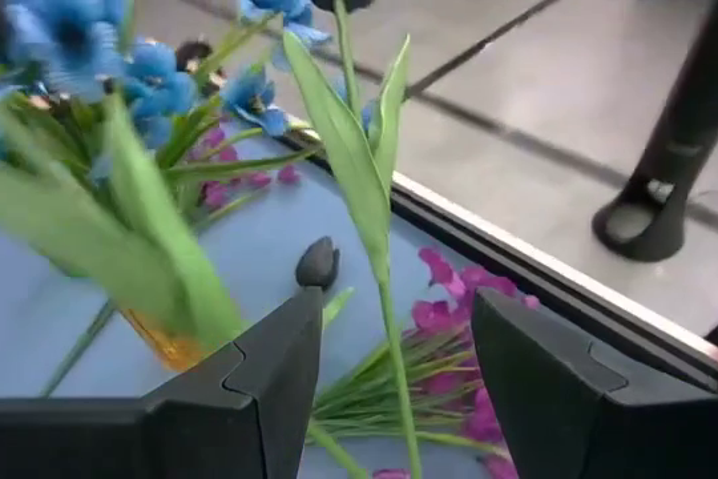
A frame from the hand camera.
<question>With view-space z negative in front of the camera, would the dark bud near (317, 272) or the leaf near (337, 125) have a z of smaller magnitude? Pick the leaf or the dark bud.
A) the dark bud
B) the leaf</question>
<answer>B</answer>
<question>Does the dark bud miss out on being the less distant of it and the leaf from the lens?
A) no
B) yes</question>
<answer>B</answer>
